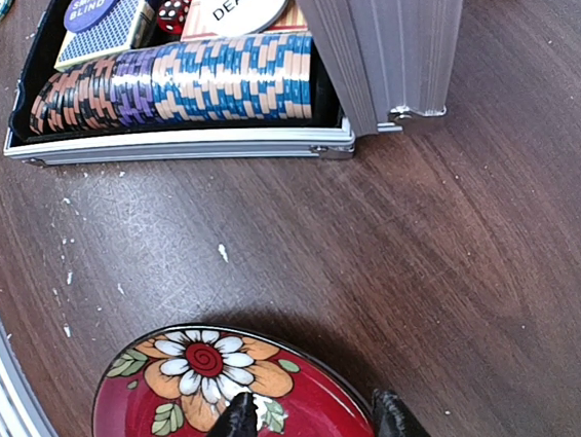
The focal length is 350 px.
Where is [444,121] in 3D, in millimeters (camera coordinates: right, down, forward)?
(75, -48, 155)

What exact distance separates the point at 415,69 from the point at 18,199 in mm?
253

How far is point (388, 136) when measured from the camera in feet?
0.521

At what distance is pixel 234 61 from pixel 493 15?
0.507 ft

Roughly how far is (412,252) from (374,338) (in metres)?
0.043

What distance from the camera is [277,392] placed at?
0.144 m

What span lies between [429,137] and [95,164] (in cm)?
18.5

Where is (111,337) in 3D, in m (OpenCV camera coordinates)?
(-0.101, 0.066, 0.170)

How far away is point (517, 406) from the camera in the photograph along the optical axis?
0.131 metres

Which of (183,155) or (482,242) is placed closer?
(482,242)

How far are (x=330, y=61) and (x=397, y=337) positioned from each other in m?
0.122

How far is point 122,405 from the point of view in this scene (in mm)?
150

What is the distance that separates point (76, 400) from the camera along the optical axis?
170mm

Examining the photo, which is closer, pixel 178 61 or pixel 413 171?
pixel 178 61

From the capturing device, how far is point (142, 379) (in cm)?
15.2

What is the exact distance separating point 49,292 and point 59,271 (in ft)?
0.054

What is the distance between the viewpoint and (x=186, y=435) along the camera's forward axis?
0.489 feet

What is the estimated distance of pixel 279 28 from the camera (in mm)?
144

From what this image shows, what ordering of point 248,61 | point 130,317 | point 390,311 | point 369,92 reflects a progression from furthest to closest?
point 130,317 > point 390,311 > point 248,61 > point 369,92

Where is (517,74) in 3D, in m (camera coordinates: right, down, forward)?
(0.123, -0.079, 0.150)

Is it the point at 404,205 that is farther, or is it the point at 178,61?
the point at 404,205

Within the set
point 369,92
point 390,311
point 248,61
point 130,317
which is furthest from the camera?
point 130,317

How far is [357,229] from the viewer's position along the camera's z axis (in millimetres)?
156
